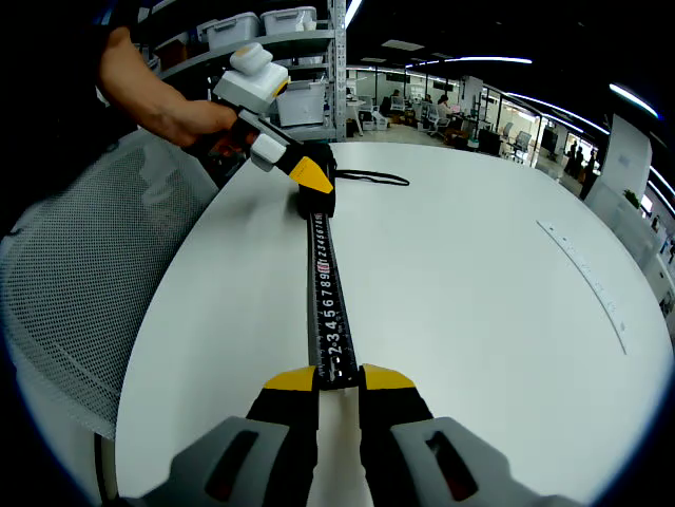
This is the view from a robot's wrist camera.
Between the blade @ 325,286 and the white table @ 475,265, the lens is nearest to the blade.
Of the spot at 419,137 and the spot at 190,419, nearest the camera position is the spot at 190,419.
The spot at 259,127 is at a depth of 0.18 meters.
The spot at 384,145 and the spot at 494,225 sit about 0.42 meters from each other.
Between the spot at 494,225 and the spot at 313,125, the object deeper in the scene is the spot at 313,125.
